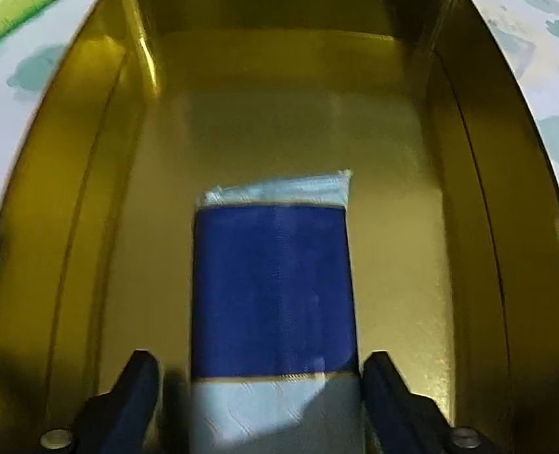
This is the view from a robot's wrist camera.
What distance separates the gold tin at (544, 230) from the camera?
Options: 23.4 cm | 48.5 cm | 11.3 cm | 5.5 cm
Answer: 11.3 cm
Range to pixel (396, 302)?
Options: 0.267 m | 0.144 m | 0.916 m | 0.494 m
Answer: 0.144 m
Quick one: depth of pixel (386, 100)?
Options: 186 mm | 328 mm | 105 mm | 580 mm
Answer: 186 mm
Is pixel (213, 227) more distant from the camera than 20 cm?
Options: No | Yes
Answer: No
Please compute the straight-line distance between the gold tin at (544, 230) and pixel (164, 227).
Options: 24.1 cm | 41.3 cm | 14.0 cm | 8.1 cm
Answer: 14.0 cm
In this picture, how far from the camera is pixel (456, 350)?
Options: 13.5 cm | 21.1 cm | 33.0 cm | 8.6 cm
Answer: 13.5 cm
